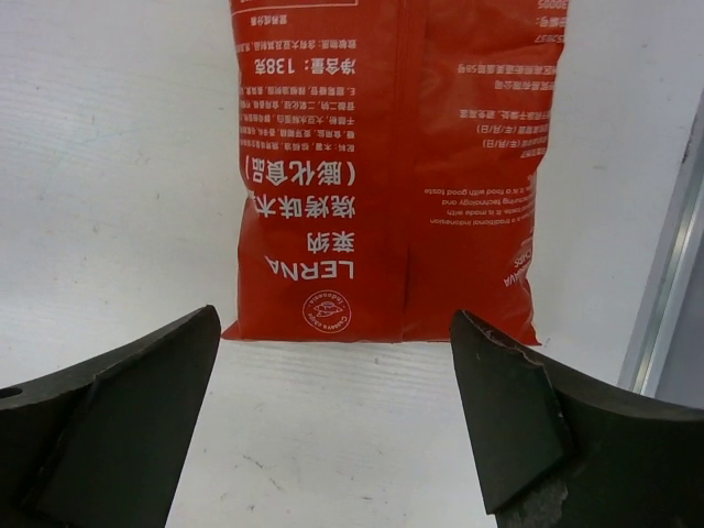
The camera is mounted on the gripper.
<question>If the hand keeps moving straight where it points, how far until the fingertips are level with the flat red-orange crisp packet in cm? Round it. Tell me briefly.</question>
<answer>Roughly 7 cm.</answer>
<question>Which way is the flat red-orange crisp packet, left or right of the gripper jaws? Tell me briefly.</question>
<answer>My answer: right.</answer>
